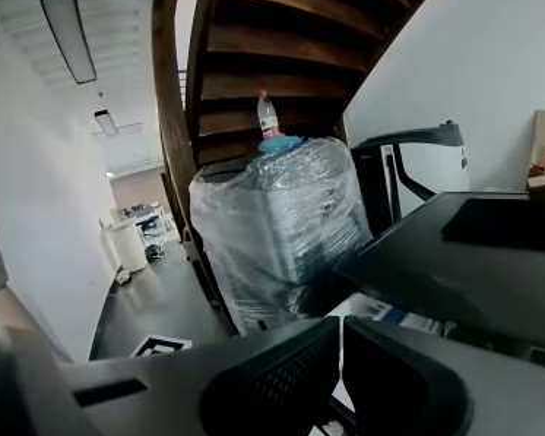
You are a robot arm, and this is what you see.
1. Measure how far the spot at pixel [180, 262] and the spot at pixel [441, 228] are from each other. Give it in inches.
145.4 inches
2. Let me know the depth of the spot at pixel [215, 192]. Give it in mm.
725 millimetres
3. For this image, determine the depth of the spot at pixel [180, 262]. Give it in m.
3.521 metres
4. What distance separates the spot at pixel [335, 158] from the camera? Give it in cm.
71.5 centimetres
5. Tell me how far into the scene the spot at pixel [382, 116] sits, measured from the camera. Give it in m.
1.454 metres
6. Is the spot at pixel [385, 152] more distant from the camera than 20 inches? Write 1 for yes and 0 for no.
1
